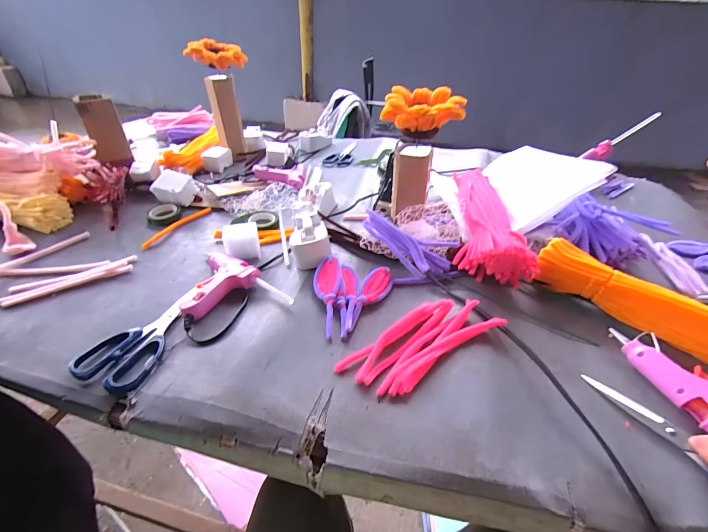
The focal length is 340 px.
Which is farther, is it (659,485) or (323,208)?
(323,208)

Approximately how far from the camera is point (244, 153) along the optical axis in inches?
33.66

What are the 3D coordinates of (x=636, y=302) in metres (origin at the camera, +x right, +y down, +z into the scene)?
(0.330, 0.043, 0.398)

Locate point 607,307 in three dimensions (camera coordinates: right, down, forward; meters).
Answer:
(0.312, 0.051, 0.420)

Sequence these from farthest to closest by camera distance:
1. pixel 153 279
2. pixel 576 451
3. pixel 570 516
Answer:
pixel 153 279, pixel 576 451, pixel 570 516

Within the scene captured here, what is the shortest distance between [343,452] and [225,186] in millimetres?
577

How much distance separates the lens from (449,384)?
1.098ft

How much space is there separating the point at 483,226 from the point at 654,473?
0.310 meters

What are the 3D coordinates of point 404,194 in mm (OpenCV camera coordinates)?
(80, -115, 545)

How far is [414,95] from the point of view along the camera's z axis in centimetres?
49.5

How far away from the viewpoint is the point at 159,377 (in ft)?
1.153

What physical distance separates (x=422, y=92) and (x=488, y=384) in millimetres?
402

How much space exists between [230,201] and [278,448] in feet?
1.586

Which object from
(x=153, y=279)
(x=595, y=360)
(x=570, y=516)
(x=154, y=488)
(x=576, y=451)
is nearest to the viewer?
(x=570, y=516)

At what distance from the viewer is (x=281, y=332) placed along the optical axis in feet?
1.275

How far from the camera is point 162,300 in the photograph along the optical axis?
0.450 metres

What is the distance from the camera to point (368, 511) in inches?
35.36

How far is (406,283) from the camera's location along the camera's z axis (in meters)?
0.472

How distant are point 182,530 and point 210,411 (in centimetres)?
67.5

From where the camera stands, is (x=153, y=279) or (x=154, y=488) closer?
(x=153, y=279)

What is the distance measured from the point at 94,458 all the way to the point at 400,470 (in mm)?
1112

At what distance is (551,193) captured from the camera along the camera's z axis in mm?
536

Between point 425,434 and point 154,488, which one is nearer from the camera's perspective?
point 425,434
